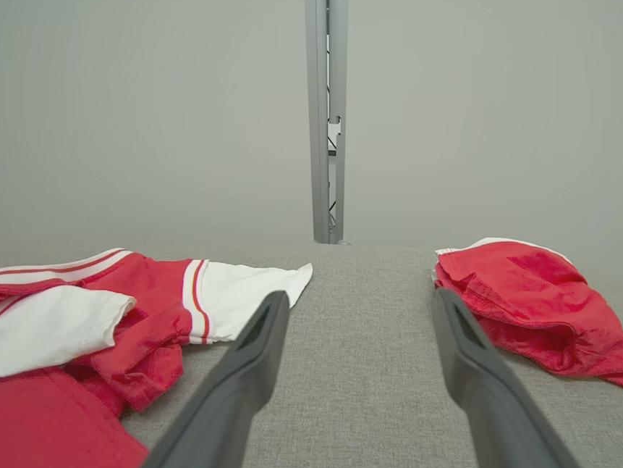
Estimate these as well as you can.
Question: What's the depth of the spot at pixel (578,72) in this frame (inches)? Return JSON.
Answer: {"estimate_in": 24.1}

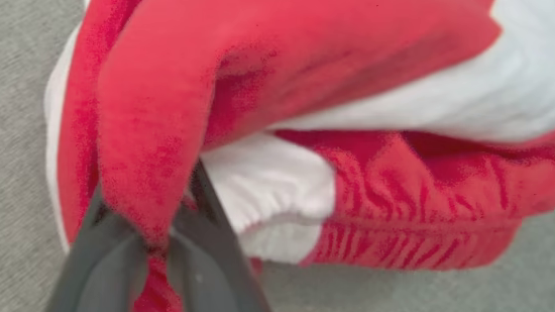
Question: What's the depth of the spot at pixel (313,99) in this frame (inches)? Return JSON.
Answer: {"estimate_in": 3.7}

